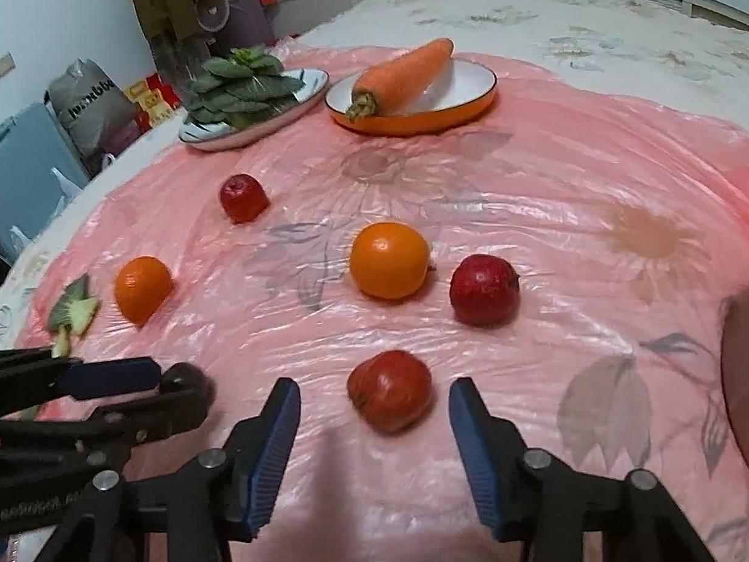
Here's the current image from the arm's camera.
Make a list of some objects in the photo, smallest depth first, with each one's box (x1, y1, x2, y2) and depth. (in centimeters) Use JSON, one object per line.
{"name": "dark red round fruit", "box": [347, 350, 433, 434], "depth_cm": 13.5}
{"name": "dark red round fruit", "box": [449, 254, 520, 327], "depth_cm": 16.0}
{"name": "orange fruit", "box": [349, 222, 430, 300], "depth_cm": 17.9}
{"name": "orange fruit", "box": [114, 256, 174, 328], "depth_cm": 20.4}
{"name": "green leafy vegetable", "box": [46, 274, 89, 333], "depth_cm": 22.8}
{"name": "dark red round fruit", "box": [220, 174, 270, 224], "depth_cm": 24.7}
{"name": "orange carrot", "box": [346, 39, 454, 121], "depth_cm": 28.6}
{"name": "green leafy vegetable", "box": [204, 57, 253, 79], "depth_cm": 30.7}
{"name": "green leafy vegetable", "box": [192, 73, 224, 94], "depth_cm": 31.6}
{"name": "orange and white plate", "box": [325, 59, 497, 136], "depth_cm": 31.6}
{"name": "green leafy vegetable", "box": [204, 90, 268, 113], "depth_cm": 32.4}
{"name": "white oval plate", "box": [327, 59, 496, 117], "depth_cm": 33.0}
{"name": "green leafy vegetable", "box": [225, 75, 304, 102], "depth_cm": 33.3}
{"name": "green leafy vegetable", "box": [249, 54, 284, 75], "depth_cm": 33.9}
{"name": "white oval plate", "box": [179, 68, 330, 152], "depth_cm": 34.0}
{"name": "gray plastic bag", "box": [46, 59, 137, 163], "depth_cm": 97.7}

